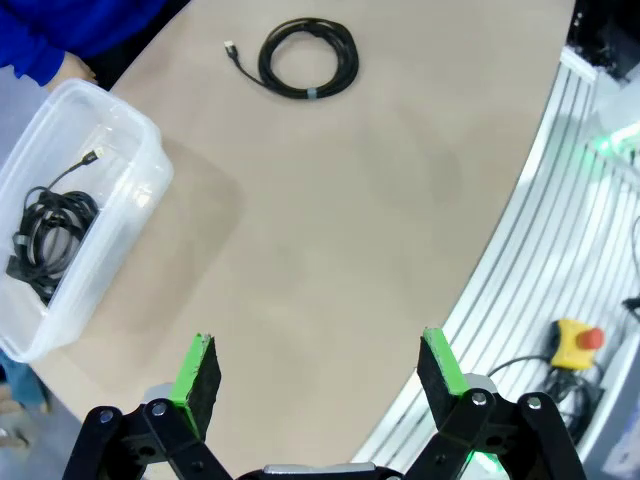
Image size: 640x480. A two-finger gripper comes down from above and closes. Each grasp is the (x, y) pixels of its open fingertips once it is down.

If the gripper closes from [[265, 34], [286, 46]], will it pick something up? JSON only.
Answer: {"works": true}

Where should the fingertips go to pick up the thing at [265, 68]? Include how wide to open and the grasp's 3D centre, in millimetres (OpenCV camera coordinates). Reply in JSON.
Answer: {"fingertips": [[250, 54], [284, 57]], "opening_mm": 53, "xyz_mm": [-75, -277, 471]}

